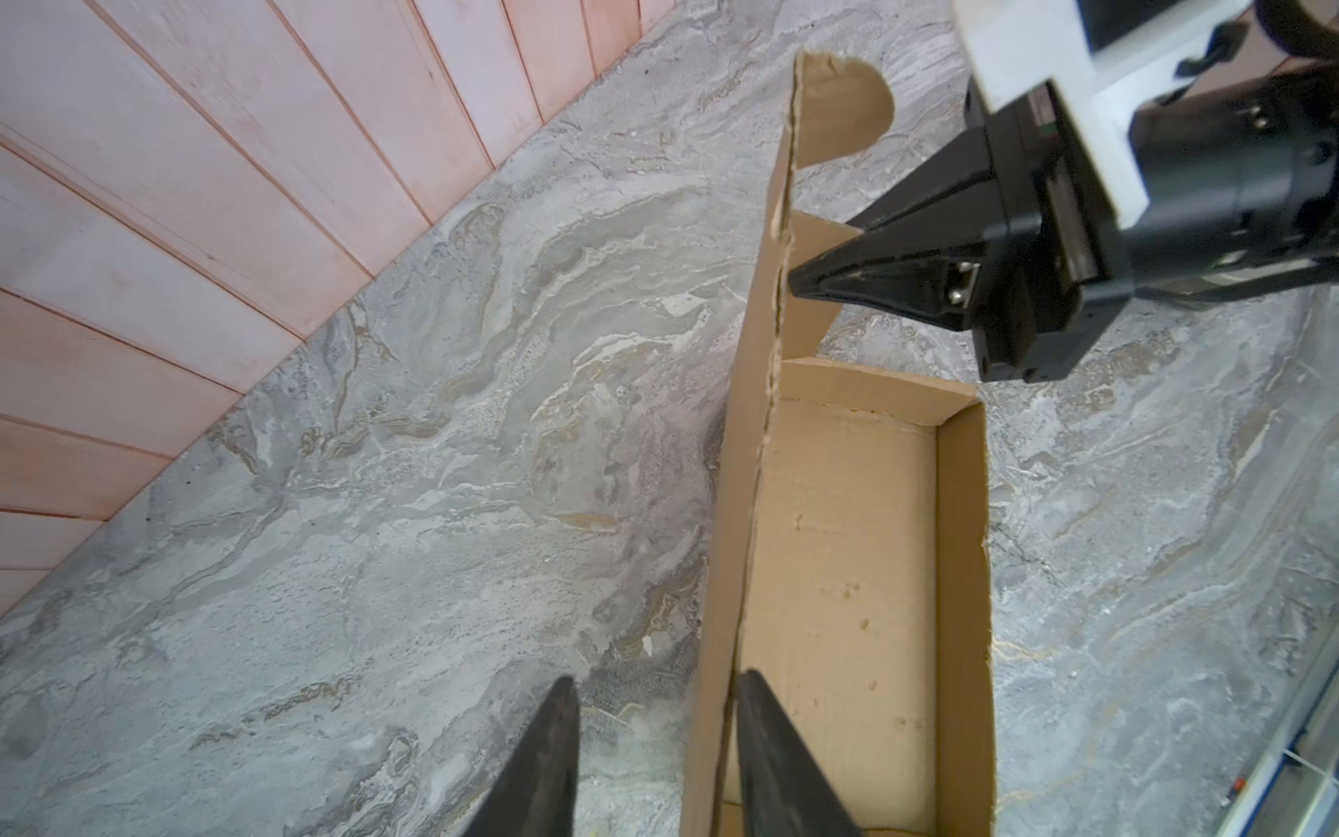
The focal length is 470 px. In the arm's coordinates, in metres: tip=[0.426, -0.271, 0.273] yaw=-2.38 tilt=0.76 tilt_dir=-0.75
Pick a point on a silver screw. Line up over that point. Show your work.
Silver screw: pixel (957, 298)
Going straight down, the gripper lands at: (671, 617)
Gap right in the picture ≈ 0.124 m
Gap up in the picture ≈ 0.127 m
Picture right, in the arm's axes = (cos(yaw), sin(yaw)) = (cos(-2.38), sin(-2.38)) = (-0.724, -0.690)
Picture up, in the arm's axes = (-sin(yaw), cos(yaw)) = (0.690, -0.724)
Move = gap right × picture right + gap up × picture up = 0.124 × (-0.724, -0.690) + 0.127 × (0.690, -0.724) = (-0.002, -0.178) m
New position = tip + move = (0.426, -0.271) + (-0.002, -0.178) = (0.424, -0.449) m
Distance to move = √((-0.002)² + (-0.178)²) = 0.178 m
Already lined up (within 0.02 m)? 0.178 ≥ 0.02, so no
